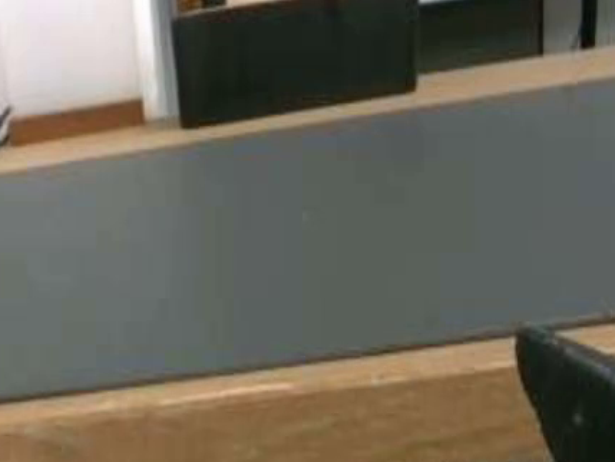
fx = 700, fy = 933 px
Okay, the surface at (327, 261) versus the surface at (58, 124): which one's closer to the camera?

The surface at (327, 261)

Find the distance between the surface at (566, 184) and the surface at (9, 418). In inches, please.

10.2in

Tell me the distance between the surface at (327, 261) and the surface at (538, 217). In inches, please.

3.5in

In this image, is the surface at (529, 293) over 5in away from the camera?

Yes

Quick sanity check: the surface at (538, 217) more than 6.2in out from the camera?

Yes

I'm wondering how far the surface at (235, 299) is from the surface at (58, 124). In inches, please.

24.8in

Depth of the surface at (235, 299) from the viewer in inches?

9.7in

